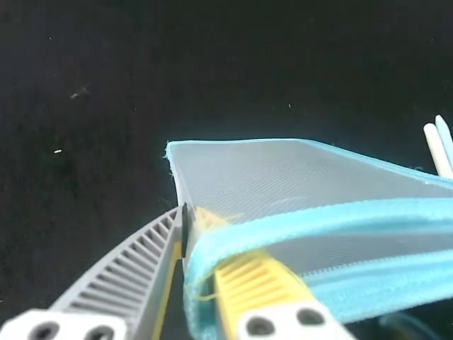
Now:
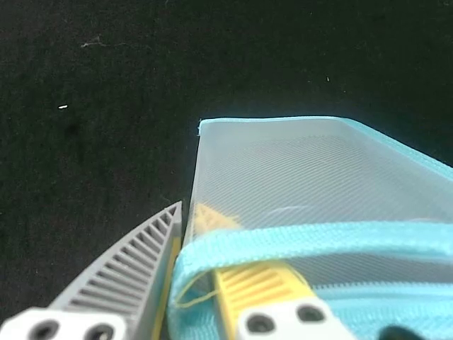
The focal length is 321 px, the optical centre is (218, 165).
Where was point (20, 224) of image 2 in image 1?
[25, 260]
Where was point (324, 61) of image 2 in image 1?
[284, 90]
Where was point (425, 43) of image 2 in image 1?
[370, 66]
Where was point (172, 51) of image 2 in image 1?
[150, 93]
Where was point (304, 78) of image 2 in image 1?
[268, 106]
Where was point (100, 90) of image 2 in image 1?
[89, 132]
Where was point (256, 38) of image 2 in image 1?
[223, 76]
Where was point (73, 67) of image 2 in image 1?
[64, 115]
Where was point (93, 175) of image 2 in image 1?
[87, 208]
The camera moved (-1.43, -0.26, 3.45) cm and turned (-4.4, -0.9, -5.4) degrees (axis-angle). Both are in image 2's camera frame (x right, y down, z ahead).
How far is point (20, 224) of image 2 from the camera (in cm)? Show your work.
In image 1: (25, 260)
Lens distortion: small
Without the rotation = (25, 260) rotated by (4.4, 0.9, 5.4) degrees = (28, 215)
Parallax in y = 215 - 224 = -9 px, too small to triangulate
Estimated depth: about 26.1 cm
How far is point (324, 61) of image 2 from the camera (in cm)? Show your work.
In image 1: (284, 90)
Lens distortion: small
Without the rotation = (284, 90) rotated by (4.4, 0.9, 5.4) degrees = (299, 70)
Parallax in x = 299 - 324 = -25 px
Pixels from centre = 299 - 218 = 81 px
Depth = (focal length * move right - pixels from centre * move ahead) / parallax = (321 * (-1.43) - 81 * 3.45) / (-25) = (-459.03 - 279.45) / (-25) = -738.48 / (-25) = 29.5 cm
